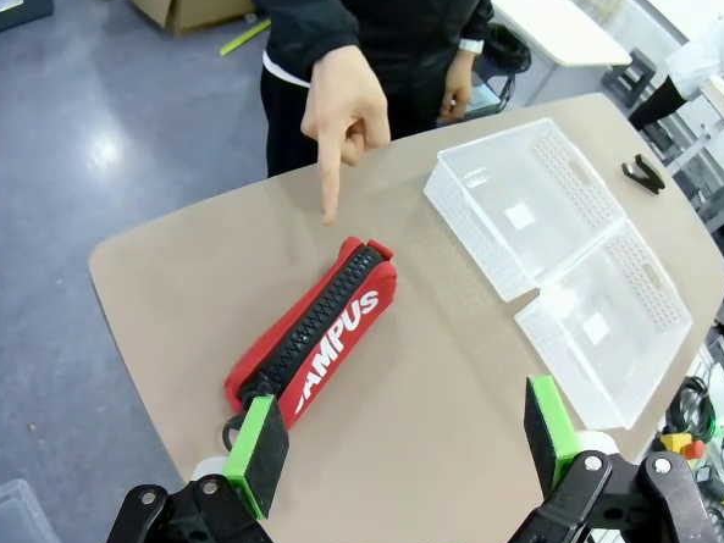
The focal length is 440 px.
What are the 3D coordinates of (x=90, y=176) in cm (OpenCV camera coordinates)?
(-101.9, -35.9, 142.4)

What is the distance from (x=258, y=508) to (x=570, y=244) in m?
0.674

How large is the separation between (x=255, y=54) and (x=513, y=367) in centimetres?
200.0

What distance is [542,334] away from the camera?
52.4cm

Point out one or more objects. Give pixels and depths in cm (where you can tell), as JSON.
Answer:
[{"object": "pouch", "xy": [324, 332]}, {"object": "baskets", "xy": [475, 234], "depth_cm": 55.6}]

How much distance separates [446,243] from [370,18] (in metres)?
0.378

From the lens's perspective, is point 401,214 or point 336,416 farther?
point 401,214

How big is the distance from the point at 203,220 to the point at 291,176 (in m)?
0.129

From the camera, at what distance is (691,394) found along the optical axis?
30.49 inches

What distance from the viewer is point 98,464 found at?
40.42 inches

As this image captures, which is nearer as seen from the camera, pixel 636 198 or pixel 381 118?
pixel 381 118

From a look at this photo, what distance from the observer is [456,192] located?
550mm

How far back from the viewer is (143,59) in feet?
5.756

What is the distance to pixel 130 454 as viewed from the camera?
1075mm

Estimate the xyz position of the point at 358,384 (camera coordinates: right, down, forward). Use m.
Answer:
(-0.004, 0.120, 0.459)

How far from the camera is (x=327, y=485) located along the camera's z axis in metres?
0.403

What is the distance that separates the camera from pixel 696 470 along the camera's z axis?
70.5cm

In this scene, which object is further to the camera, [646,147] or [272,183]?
[646,147]
